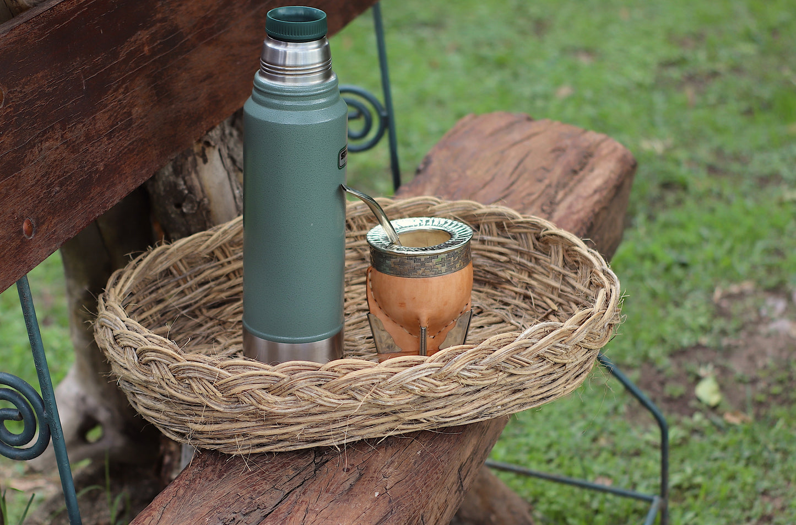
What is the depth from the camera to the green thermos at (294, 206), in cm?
192.5
